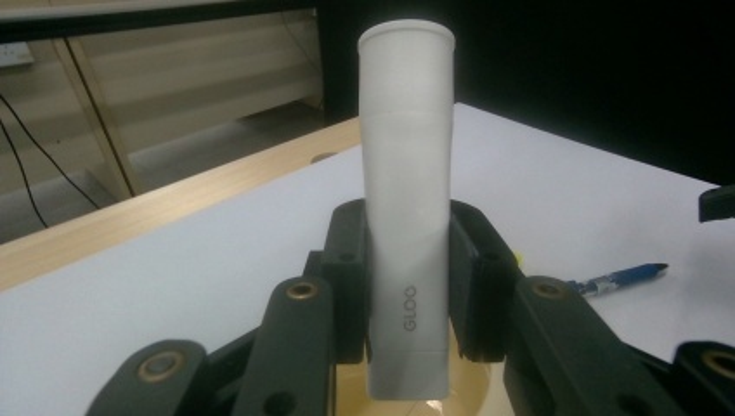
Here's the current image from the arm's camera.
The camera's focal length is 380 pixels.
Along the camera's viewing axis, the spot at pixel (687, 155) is 68 centimeters out.
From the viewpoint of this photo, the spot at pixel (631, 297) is 28 centimeters away.
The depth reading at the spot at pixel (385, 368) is 9 centimeters.
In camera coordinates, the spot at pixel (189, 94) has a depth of 139 centimeters.
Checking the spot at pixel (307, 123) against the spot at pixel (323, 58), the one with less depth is the spot at pixel (323, 58).
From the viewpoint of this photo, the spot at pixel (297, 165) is 47 centimeters away.
